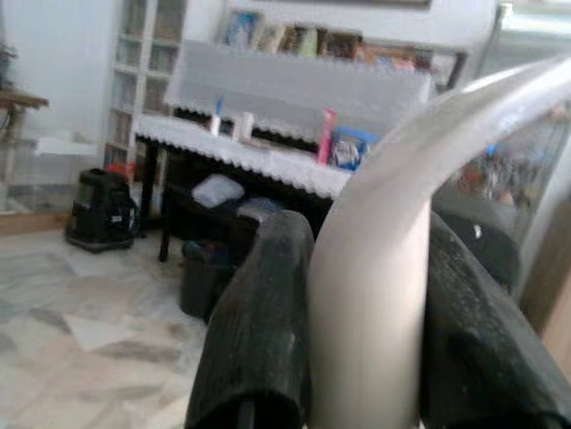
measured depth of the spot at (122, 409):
99 cm.
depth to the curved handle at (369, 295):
6 cm.
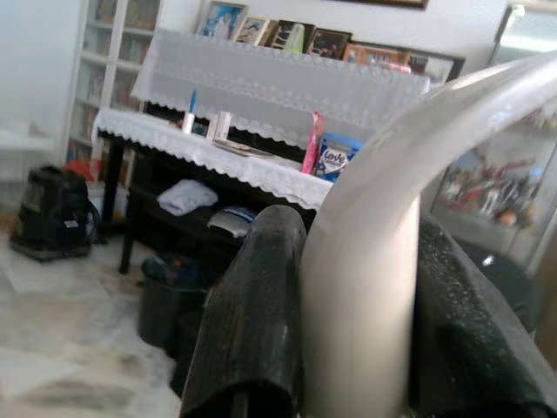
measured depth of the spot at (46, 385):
97 cm.
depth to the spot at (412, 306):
6 cm.
